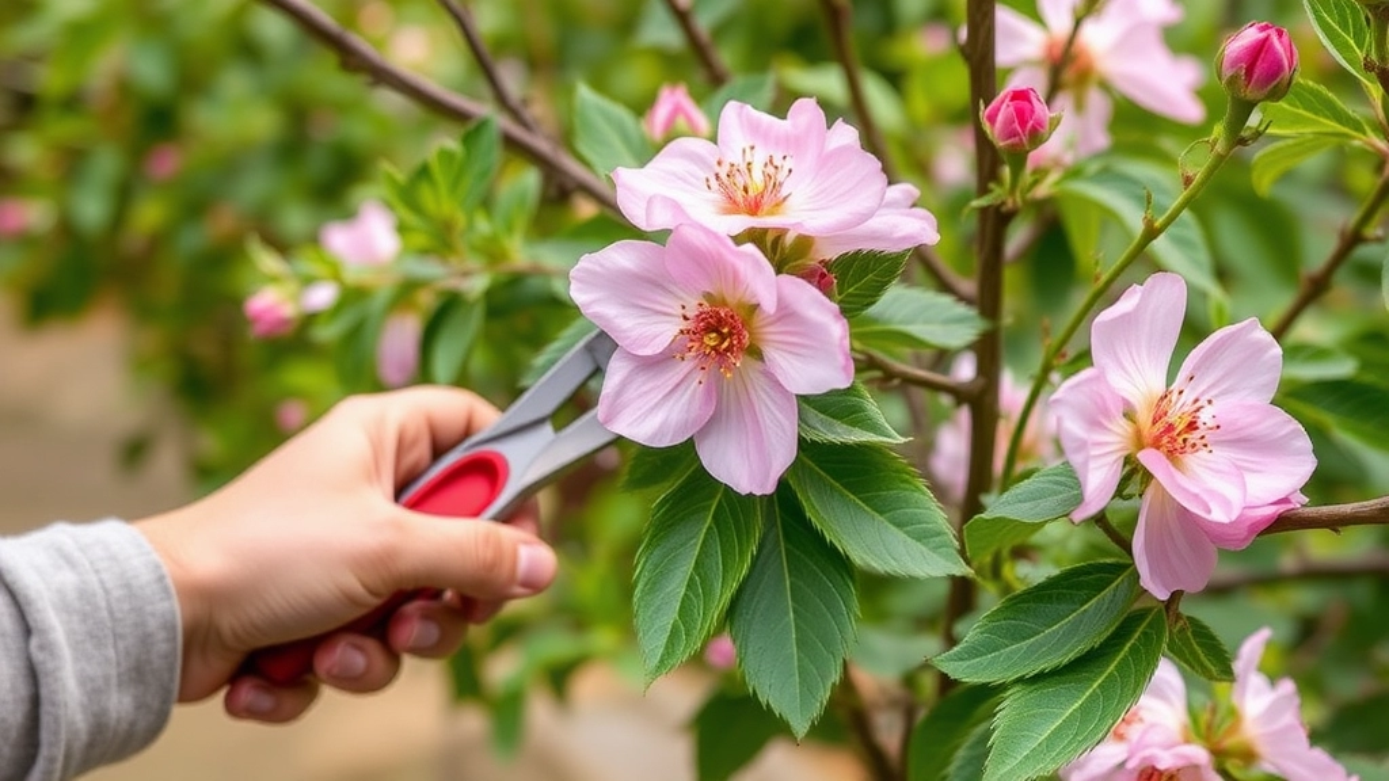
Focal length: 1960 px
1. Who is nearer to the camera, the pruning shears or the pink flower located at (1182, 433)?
the pink flower
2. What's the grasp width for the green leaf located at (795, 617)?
3.8 cm
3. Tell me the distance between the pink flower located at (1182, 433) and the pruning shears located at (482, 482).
27.5 cm
